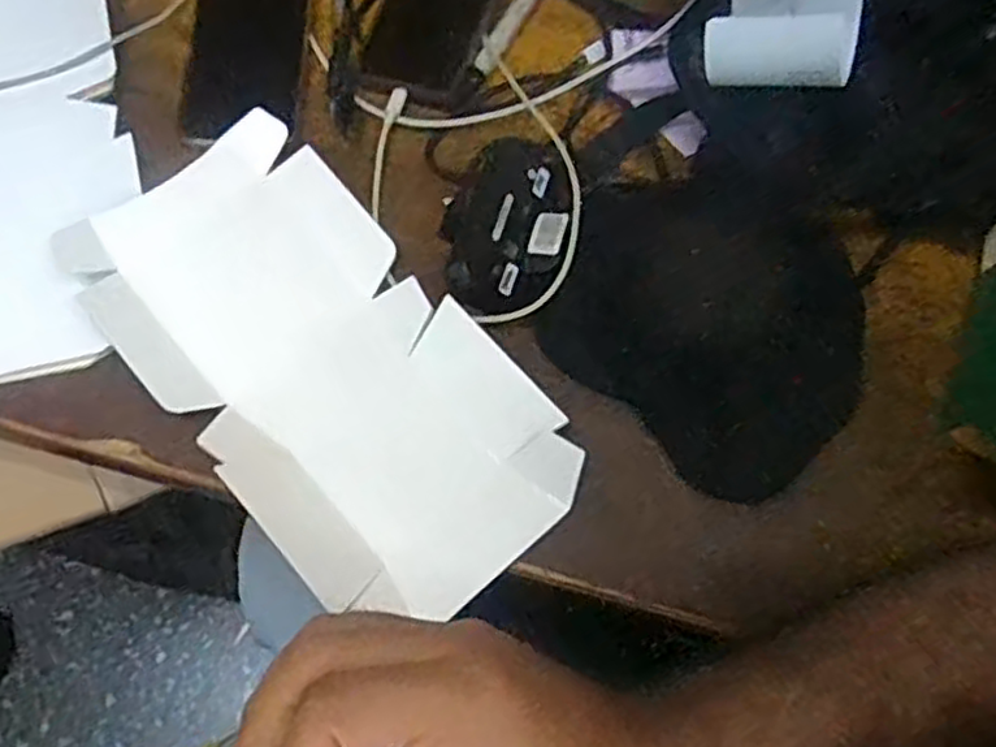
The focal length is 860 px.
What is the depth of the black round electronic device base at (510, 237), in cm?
54.0
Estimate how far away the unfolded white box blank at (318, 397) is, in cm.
51.6
